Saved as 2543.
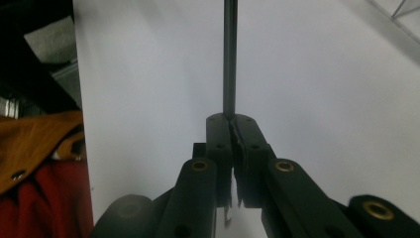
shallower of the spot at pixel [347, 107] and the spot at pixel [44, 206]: The spot at pixel [347, 107]
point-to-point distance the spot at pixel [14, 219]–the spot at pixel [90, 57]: 20.1 centimetres
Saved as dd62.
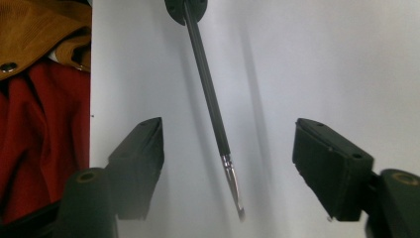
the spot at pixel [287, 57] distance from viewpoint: 16.6 centimetres
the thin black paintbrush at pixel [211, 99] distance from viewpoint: 11.9 centimetres
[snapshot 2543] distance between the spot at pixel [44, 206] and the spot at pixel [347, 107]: 32.1 centimetres
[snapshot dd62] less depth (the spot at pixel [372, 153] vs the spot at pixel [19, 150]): The spot at pixel [372, 153]
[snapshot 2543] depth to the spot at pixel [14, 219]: 23.0 centimetres
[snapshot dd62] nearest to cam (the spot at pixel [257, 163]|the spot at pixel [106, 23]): The spot at pixel [257, 163]
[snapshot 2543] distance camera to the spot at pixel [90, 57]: 27.5 centimetres
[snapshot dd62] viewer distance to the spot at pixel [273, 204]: 15.2 centimetres
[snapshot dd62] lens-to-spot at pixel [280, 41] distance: 16.8 centimetres
